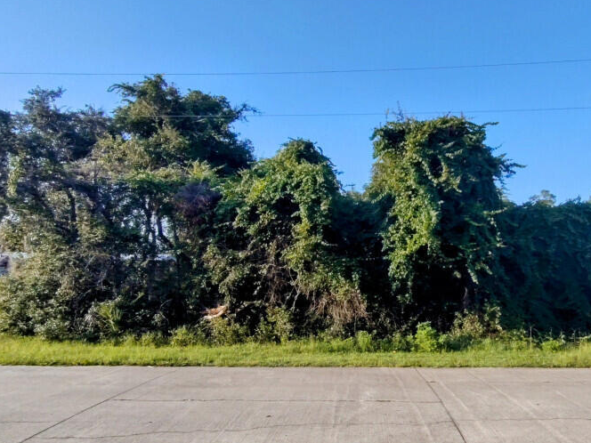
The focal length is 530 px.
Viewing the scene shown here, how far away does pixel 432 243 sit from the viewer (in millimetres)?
11238

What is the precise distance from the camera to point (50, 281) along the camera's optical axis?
1399 centimetres

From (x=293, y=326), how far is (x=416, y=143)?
5.19 m

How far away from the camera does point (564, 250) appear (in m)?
12.8

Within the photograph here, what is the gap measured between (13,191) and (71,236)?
1615mm

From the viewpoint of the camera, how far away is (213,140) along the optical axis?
20207 millimetres

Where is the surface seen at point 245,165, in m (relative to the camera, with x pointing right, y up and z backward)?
(-1.85, 2.14, -20.98)

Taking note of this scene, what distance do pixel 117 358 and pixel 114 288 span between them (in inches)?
148

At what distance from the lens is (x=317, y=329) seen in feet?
41.6

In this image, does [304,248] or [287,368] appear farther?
[304,248]

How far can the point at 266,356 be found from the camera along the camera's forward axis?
10320 millimetres

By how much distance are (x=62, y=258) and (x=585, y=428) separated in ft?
40.2

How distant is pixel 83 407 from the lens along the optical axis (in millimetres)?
6579

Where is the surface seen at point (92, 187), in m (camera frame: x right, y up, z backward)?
(-4.98, 0.86, -14.21)

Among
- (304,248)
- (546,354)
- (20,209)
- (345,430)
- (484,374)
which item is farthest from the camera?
(20,209)

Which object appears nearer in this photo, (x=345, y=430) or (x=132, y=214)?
(x=345, y=430)

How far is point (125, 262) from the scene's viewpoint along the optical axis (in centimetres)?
1401

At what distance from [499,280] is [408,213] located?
2913 mm

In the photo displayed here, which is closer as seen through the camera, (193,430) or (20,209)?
(193,430)

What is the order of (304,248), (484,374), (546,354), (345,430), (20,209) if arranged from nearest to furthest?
(345,430) < (484,374) < (546,354) < (304,248) < (20,209)

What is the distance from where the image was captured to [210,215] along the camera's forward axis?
13.7 metres

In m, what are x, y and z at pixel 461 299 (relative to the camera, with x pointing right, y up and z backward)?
(4.11, -1.93, -12.73)

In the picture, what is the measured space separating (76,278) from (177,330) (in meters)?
2.88
